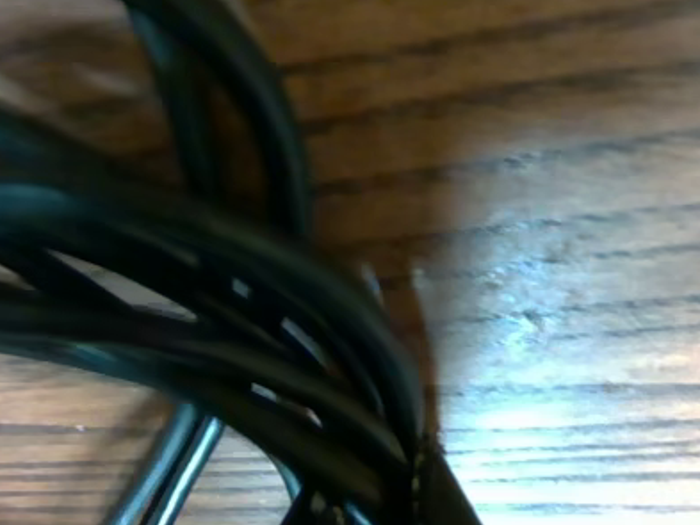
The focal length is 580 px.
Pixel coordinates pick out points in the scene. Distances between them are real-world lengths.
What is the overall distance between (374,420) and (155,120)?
0.160 feet

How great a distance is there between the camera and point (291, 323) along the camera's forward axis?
0.253ft

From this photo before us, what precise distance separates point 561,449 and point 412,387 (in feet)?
0.100

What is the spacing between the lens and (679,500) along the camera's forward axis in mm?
97

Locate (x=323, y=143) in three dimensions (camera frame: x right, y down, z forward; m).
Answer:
(-0.003, -0.013, 0.066)

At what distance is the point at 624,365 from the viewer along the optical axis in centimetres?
8.0

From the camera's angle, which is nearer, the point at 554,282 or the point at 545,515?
the point at 554,282

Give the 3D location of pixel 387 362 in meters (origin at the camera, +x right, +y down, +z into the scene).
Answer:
(0.005, 0.013, 0.078)

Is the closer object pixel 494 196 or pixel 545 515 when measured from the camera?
pixel 494 196

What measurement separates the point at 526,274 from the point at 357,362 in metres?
0.025

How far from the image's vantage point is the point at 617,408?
8.5 centimetres

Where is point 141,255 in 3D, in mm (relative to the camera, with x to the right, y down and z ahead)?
(-25, -1, 73)

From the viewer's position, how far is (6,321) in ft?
0.256

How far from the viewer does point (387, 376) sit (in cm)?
7.9

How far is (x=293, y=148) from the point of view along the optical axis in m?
0.064

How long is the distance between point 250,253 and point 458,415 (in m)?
0.043

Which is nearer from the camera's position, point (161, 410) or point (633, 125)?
point (633, 125)

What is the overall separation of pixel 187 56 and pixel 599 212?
0.161 ft

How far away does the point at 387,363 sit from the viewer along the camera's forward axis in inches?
3.06

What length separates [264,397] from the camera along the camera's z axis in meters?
0.082
